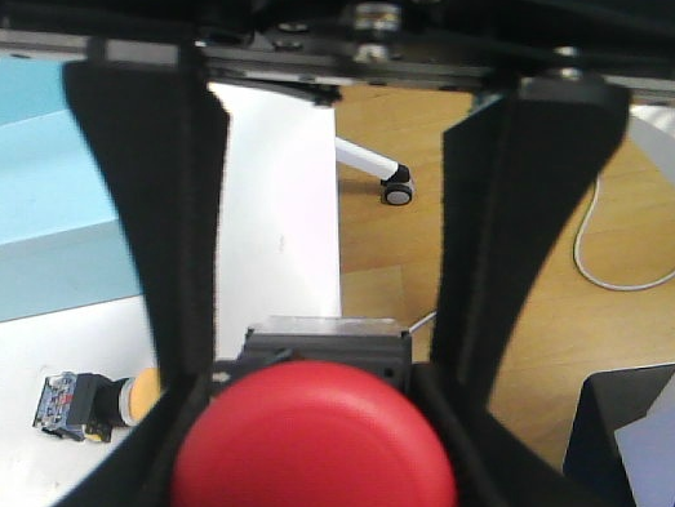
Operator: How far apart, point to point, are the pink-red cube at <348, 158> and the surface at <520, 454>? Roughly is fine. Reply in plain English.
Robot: I can't see the pink-red cube here.
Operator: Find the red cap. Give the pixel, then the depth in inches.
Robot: <314, 467>, 3 in
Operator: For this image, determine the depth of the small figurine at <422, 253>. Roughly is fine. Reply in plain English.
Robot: There isn't a small figurine in this view.
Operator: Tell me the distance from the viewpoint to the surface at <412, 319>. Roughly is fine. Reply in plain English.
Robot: Roughly 51 in.
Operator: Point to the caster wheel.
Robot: <398, 194>
